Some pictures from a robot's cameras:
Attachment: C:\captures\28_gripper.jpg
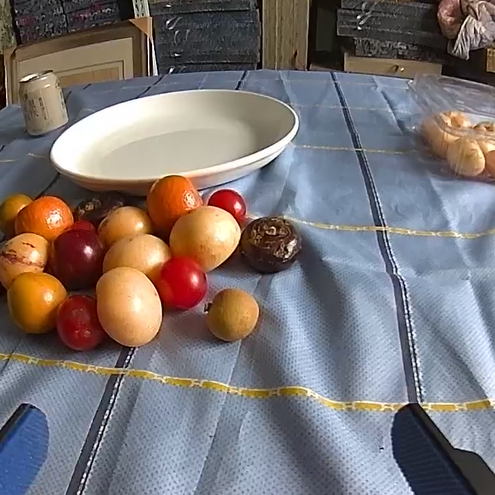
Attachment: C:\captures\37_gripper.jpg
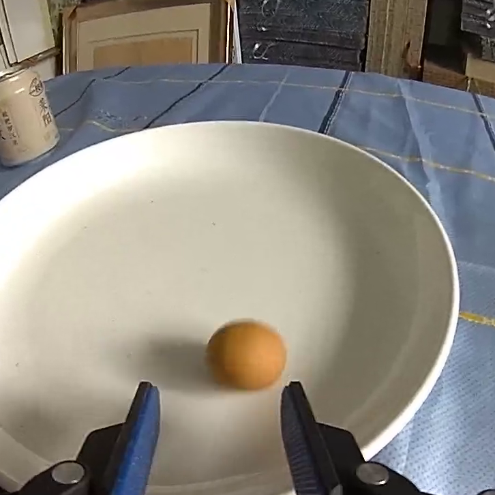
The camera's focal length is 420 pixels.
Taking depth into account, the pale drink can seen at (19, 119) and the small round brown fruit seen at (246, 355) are 0.314 m apart.
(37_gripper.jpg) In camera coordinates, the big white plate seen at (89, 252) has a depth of 0.240 m.
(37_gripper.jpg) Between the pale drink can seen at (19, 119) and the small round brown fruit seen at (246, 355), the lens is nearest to the small round brown fruit.
